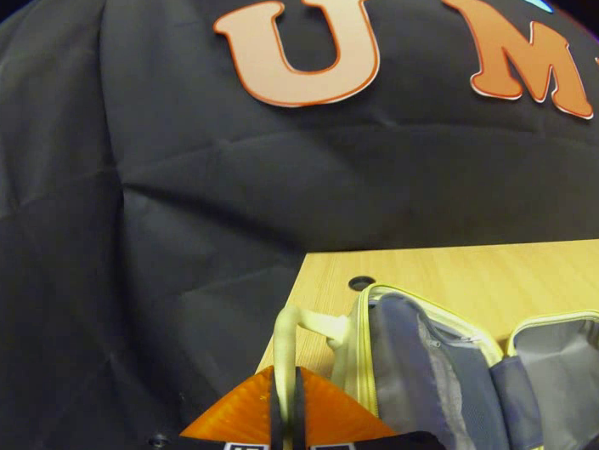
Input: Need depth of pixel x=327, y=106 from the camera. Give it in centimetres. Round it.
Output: 24 centimetres
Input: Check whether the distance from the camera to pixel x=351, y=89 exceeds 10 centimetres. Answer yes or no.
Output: yes
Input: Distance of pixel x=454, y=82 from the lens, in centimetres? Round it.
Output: 19 centimetres
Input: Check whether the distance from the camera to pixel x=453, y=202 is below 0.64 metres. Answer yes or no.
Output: yes
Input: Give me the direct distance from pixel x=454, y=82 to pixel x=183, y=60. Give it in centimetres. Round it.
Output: 28 centimetres
